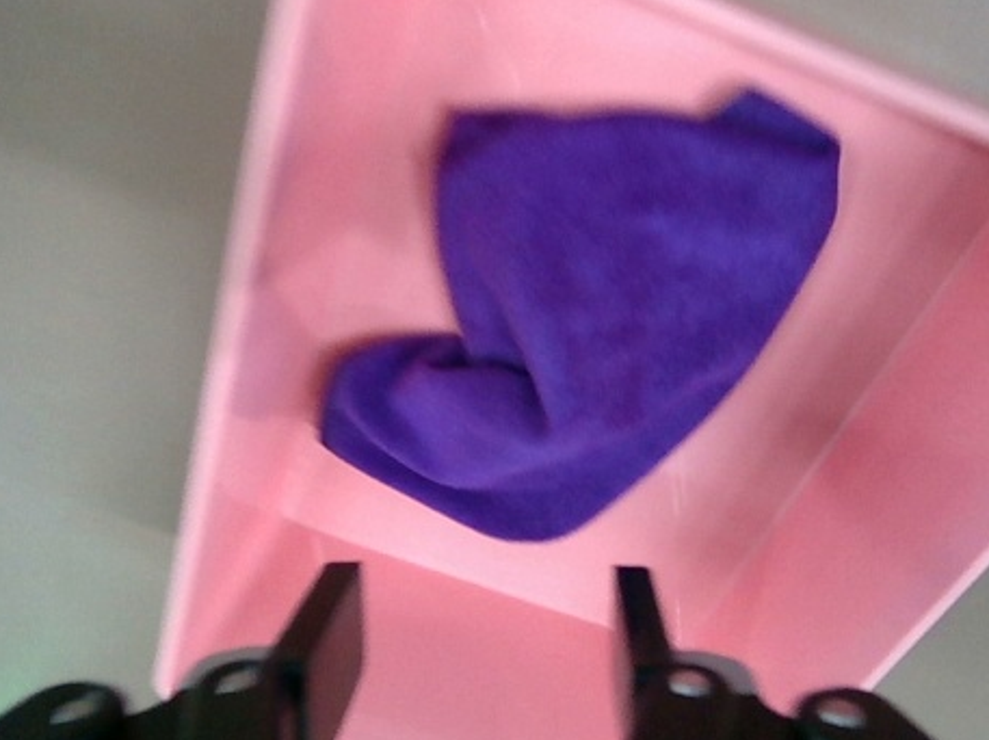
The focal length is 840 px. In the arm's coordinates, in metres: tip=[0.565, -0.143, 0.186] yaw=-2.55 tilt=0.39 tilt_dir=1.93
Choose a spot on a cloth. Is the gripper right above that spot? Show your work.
Cloth: at (626, 249)
Going straight down, the gripper lands at: (550, 279)
Offset right in the picture ≈ 0.026 m
Offset up in the picture ≈ 0.007 m
Picture right, in the arm's axes = (cos(yaw), sin(yaw)) = (cos(-2.55), sin(-2.55)) = (-0.830, -0.558)
Picture up, in the arm's axes = (-sin(yaw), cos(yaw)) = (0.558, -0.830)
Move = offset right × picture right + offset up × picture up = 0.026 × (-0.830, -0.558) + 0.007 × (0.558, -0.830) = (-0.018, -0.020) m
Target = tip + move = (0.565, -0.143) + (-0.018, -0.020) = (0.547, -0.163) m
Length of the move = √((-0.018)² + (-0.020)²) = 0.027 m
Lined up (within 0.02 m)? 0.027 ≥ 0.02, so no
